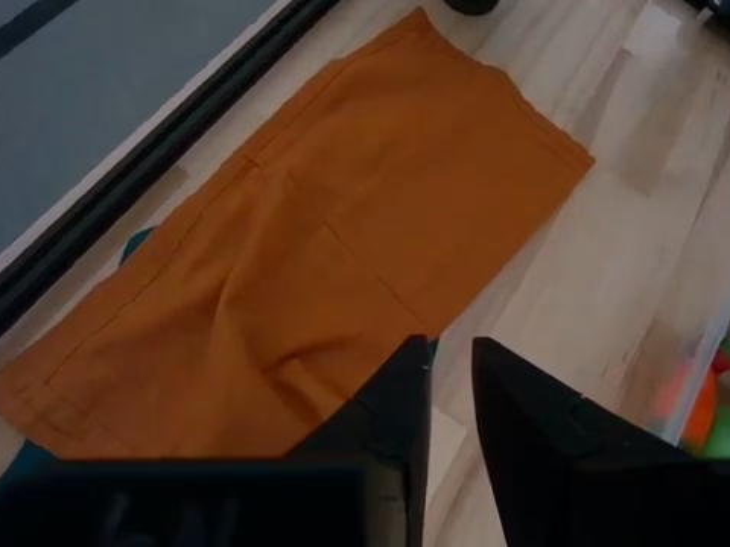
| the spot at pixel [256, 56] distance to camera | 16.5 in |
| the spot at pixel [458, 403] z distance from camera | 13.9 in |
| shallower of the spot at pixel [29, 101] and the spot at pixel [345, 102] | the spot at pixel [345, 102] |
